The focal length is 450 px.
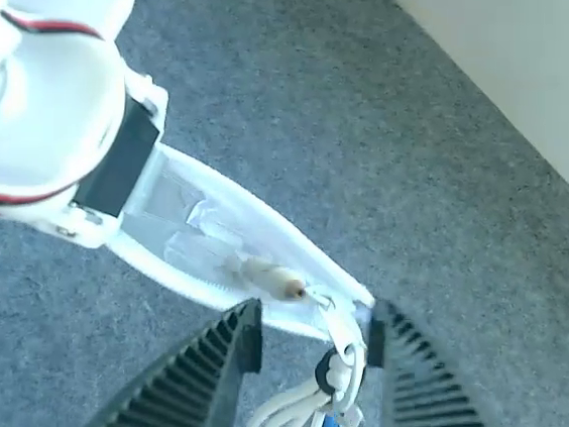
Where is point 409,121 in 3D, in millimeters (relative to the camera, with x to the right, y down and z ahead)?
(121, -89, 440)

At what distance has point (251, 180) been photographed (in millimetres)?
389

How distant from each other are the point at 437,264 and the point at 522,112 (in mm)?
192

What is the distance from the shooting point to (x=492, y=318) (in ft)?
1.168

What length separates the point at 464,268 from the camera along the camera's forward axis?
374 millimetres

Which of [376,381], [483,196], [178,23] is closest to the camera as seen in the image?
[376,381]

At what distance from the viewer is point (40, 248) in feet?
1.086

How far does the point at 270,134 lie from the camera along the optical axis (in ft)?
1.356

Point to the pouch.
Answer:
(201,238)

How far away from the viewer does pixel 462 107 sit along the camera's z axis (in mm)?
457

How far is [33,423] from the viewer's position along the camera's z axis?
287mm

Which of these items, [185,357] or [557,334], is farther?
[557,334]

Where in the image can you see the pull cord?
(331, 380)

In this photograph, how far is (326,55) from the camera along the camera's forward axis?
18.45 inches

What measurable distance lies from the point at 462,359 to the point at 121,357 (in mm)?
246

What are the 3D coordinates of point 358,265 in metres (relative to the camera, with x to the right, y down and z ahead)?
(0.060, 0.042, 0.364)

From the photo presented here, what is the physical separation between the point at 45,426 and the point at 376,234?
271mm

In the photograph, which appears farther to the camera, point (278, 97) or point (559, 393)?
point (278, 97)

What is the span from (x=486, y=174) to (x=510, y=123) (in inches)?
2.91
